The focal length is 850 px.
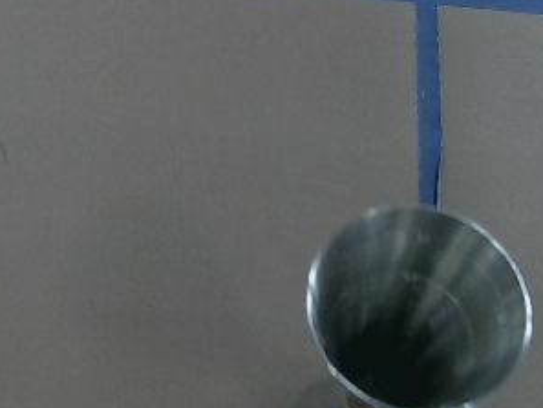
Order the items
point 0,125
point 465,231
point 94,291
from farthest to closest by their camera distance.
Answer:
point 0,125
point 94,291
point 465,231

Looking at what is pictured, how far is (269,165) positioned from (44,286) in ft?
0.299

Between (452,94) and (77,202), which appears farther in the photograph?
(452,94)

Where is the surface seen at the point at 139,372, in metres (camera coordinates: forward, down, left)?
(0.288, 0.056, 0.043)

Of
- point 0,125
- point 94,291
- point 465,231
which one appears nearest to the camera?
point 465,231

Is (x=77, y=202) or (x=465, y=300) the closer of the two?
(x=465, y=300)

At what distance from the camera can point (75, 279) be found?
0.992 ft

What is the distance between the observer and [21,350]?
290 mm

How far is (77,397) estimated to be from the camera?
0.284 meters

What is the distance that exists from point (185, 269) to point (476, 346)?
0.138 m

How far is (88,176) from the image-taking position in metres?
0.321

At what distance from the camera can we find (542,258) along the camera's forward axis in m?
0.311

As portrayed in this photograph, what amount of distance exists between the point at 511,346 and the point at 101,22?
23.9 centimetres

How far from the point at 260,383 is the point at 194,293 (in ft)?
0.129

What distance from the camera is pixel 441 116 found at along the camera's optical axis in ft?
1.114

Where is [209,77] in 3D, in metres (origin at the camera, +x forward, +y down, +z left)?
(0.344, -0.050, 0.025)

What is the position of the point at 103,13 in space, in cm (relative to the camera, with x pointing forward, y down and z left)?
(35.7, -7.8, 6.8)

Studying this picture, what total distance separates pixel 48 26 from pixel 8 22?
0.052ft

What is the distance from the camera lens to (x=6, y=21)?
353 millimetres

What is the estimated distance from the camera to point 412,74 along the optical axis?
34.9cm

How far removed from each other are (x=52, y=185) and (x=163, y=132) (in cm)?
4.5

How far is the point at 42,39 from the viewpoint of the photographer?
0.350m
